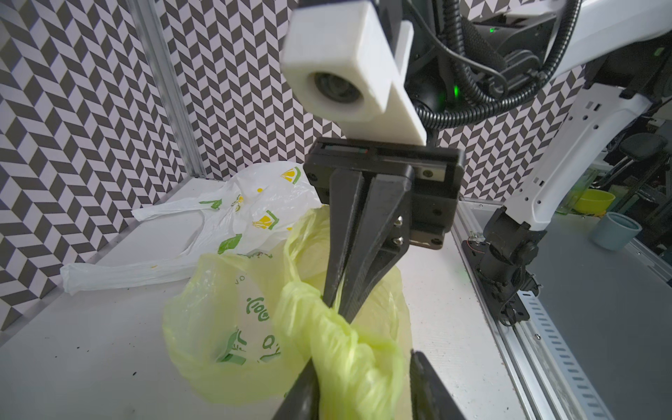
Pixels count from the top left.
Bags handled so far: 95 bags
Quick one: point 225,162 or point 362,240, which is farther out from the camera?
point 225,162

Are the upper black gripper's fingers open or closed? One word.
Closed

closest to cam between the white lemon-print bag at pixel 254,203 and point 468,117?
point 468,117

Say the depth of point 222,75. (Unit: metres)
approximately 0.547 meters

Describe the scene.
A robot arm with black gripper fingers is holding a thin yellow-green plastic bag over a white table. A white plastic bag with a colourful print lies behind it. The walls around the table have a black, grey and white geometric pattern.

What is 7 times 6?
7 times 6 is 42.

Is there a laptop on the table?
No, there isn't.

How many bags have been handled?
So far, 95 bags have been handled.

